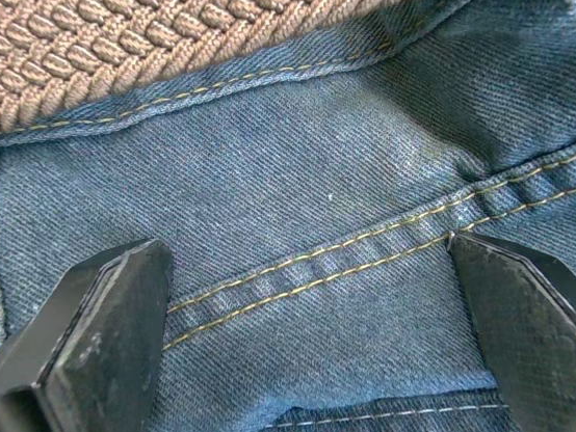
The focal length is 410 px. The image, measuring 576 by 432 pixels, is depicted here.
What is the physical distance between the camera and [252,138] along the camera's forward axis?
0.352 feet

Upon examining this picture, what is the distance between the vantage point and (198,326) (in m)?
0.10

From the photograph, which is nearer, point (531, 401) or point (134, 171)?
point (531, 401)

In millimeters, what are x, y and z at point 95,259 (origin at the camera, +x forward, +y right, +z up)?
(77, -37, -8)

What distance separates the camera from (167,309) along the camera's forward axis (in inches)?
3.80

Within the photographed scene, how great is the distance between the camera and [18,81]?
0.08 meters

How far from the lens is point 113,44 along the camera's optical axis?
0.256 ft

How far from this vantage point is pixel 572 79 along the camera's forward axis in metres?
0.09

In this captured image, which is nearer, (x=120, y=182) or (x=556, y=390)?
(x=556, y=390)

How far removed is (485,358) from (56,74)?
0.11m

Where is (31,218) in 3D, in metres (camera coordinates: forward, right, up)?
(0.098, -0.062, -0.001)

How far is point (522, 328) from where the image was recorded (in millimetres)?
75

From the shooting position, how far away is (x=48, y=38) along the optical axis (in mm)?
80

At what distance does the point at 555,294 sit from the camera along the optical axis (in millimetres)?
68

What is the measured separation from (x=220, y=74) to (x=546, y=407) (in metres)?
0.10

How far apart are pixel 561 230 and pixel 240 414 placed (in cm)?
8.4

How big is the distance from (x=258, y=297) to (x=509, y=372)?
55 mm

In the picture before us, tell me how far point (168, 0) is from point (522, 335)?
91 mm

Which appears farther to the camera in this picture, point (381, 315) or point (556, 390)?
point (381, 315)

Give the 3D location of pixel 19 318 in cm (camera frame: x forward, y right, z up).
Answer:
(9.1, -6.1, -2.3)

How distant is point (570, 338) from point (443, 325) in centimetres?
3.4
